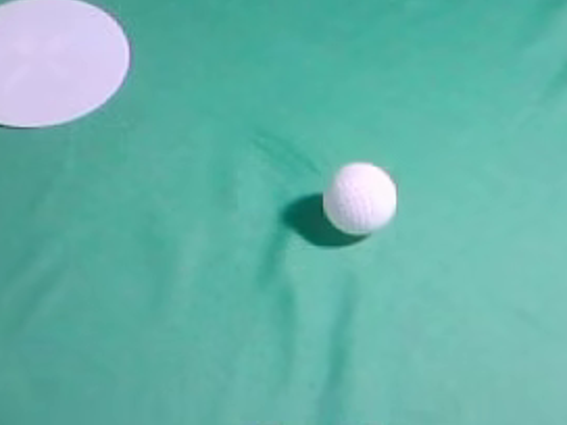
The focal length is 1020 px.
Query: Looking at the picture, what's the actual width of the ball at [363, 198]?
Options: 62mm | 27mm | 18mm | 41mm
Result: 41mm
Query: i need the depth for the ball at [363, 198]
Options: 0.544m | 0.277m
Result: 0.544m
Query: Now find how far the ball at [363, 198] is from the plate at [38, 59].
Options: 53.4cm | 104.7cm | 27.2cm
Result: 27.2cm
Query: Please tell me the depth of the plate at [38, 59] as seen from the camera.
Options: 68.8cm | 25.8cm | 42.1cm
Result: 68.8cm
